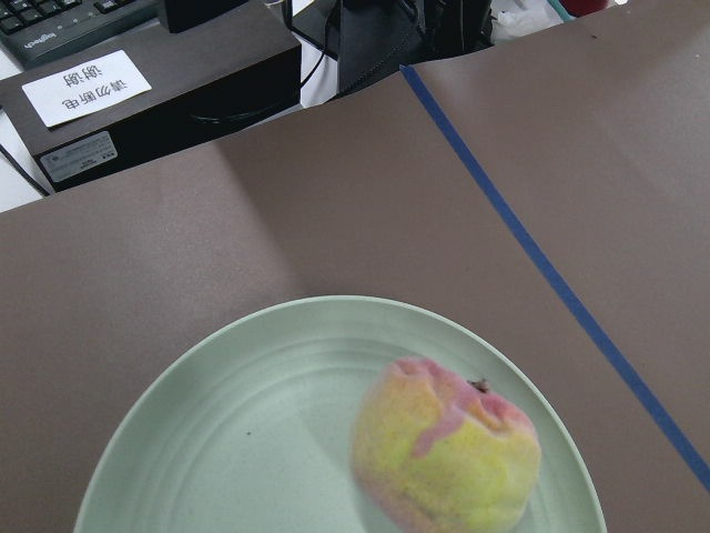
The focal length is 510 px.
**How much farther away does pixel [212, 150] sit than pixel [297, 384]? Give it in m. Just the number.**
0.070

**Give me the range from the camera to pixel [296, 509]. Give it in m. Just the number.**
0.241

**Work out how far pixel [459, 344] is from the camera's viewpoint. Give it in m. Just the number.**
0.268

**what's the real distance pixel [212, 150] to pixel [296, 509]
Give it in m. Just the number.**
0.222

**From where the camera sits, does pixel [576, 482] lie nearer than pixel [219, 72]? Yes or no?**
Yes.

**How much distance separates the camera from pixel [498, 80]? Give it in m. Just the number.**
0.400

**Next, the distance between pixel [297, 384] and pixel [219, 72]. Give it in m. Just the number.**
0.269

**Find the distance between pixel [459, 344] and pixel [498, 80]. Give it in m. Just the number.**
0.235

